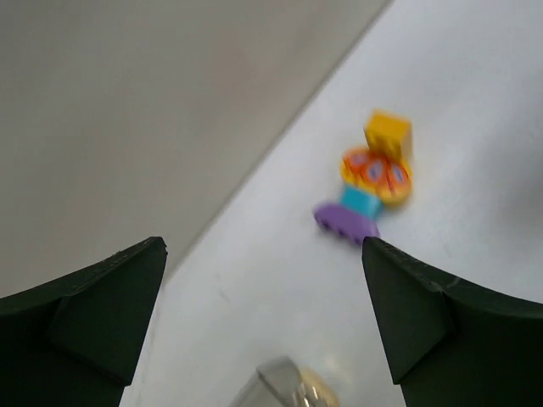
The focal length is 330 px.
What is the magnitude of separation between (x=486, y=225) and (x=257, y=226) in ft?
0.67

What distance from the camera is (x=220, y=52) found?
0.818ft

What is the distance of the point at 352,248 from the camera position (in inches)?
11.93

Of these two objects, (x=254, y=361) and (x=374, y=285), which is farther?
(x=254, y=361)

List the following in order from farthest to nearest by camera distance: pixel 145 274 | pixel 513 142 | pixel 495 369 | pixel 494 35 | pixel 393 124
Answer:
pixel 494 35 > pixel 513 142 > pixel 393 124 > pixel 145 274 > pixel 495 369

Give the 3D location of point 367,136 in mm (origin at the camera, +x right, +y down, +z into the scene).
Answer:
(75, -57, 263)

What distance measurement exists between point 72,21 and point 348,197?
0.22 m

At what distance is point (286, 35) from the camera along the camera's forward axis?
28.3cm

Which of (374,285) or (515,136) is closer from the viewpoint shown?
(374,285)

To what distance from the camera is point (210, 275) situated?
13.84 inches

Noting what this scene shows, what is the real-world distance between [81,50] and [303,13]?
0.18m

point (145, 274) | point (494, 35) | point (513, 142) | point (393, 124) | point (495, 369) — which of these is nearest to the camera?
point (495, 369)

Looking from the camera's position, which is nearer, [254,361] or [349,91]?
[254,361]

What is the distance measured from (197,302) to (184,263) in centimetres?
4.6

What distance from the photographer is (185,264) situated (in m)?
0.37

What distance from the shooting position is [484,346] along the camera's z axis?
2.50 inches

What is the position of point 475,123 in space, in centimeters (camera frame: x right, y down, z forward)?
(17.8, -7.5, 29.0)

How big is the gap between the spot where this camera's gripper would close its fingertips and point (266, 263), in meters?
0.19

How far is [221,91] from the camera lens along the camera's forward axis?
27.2 cm

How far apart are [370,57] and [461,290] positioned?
0.32 meters

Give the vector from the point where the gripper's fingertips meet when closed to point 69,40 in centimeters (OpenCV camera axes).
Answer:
(-10.6, -10.8, 3.0)

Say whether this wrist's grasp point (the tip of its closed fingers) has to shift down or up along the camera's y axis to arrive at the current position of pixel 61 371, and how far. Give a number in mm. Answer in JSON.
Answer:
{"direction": "down", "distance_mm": 23}

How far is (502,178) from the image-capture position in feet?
0.89

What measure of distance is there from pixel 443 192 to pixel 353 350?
156 millimetres

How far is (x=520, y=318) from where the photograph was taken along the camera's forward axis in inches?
2.20

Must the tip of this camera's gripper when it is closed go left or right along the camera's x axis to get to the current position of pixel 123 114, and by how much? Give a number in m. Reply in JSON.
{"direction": "left", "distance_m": 0.097}

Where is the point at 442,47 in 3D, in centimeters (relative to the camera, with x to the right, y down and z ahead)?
(16.3, -15.6, 31.9)
